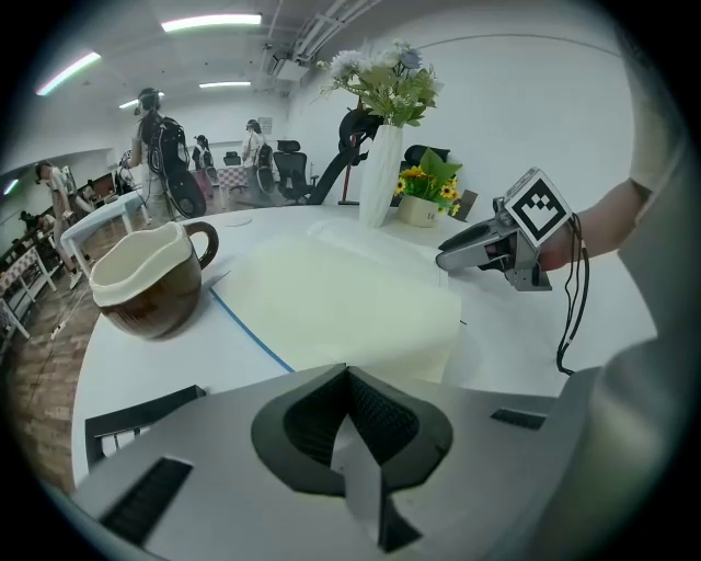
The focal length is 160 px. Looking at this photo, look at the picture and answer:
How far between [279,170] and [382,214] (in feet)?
7.97

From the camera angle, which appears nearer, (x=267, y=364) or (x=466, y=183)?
(x=267, y=364)

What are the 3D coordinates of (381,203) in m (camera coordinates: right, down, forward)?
(0.067, -0.159, 0.317)

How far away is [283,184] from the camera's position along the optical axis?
2162 millimetres

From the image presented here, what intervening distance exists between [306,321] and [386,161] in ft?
1.00

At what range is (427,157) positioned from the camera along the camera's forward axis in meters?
0.34

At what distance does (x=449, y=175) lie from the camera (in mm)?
332

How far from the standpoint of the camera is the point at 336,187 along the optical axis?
2.19m

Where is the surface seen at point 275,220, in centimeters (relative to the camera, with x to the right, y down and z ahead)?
(-15.1, -12.3, 31.1)

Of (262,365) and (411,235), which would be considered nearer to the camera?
(262,365)

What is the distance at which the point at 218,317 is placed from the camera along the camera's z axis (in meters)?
0.12

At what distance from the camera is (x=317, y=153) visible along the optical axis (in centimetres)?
248.0

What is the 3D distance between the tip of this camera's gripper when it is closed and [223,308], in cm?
12.9

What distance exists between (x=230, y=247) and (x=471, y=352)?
32.6 cm

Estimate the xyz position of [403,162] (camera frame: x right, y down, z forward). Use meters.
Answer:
(0.412, -0.895, 1.063)

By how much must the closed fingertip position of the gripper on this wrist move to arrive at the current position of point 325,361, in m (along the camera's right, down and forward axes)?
(-0.025, 0.005, 0.003)

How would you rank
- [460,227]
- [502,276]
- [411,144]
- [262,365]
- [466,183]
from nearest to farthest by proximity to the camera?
[262,365]
[502,276]
[460,227]
[466,183]
[411,144]

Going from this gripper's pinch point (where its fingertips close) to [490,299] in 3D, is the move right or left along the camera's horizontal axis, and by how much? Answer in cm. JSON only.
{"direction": "right", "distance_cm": 20.1}

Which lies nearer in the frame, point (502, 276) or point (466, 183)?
point (502, 276)

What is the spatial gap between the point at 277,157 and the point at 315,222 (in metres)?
2.38

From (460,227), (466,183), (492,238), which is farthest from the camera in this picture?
(466,183)

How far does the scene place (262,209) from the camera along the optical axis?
0.36m

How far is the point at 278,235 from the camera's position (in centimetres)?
26.3

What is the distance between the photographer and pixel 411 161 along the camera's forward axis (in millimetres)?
1010

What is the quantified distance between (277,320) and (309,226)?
22.5 centimetres

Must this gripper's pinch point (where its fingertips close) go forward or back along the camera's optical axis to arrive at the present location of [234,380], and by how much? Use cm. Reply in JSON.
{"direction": "back", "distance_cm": 2.1}

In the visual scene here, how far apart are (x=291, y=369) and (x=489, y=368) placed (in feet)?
0.56
